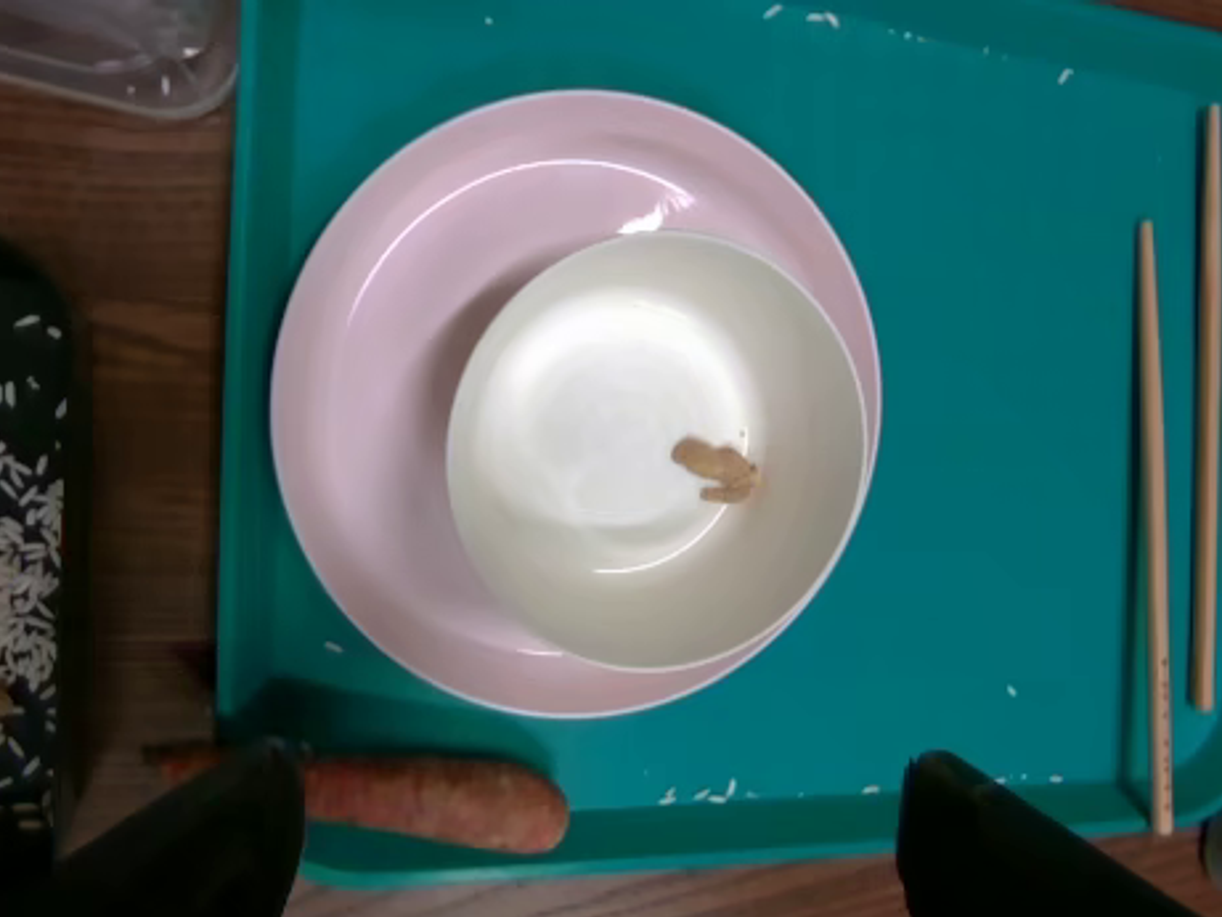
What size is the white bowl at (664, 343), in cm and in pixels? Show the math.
Real span ≈ 12.2 cm
Opposite edges: (460, 528), (855, 374)
Span in pixels = √((855 − 460)² + (528 − 374)²) = 424 px
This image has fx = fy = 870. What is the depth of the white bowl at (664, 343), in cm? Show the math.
Distance from the camera = focal length × real span / span in pixels = 870 × 12.2 / 424 = 25.0 cm
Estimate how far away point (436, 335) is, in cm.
25.7
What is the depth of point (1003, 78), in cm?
29.9
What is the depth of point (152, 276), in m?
0.24
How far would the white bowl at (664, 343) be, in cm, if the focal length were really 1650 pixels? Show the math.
Distance from the camera = focal length × real span / span in pixels = 1650 × 12.2 / 424 = 47.5 cm
